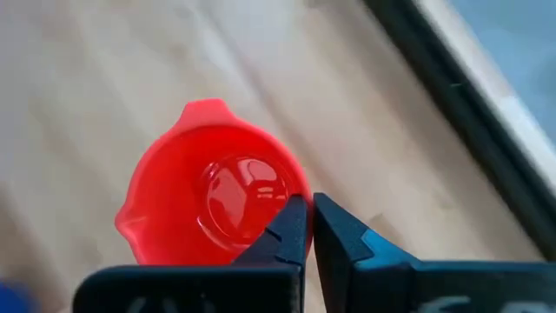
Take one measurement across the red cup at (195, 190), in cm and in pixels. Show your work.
Real size: about 7.4 cm
Edges: (119, 231), (282, 144)
Size in the image = sqrt((282 - 119)^2 + (231 - 144)^2) = 185 px
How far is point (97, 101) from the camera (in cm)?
22.6
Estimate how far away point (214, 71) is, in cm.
21.2
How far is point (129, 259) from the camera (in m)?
0.226
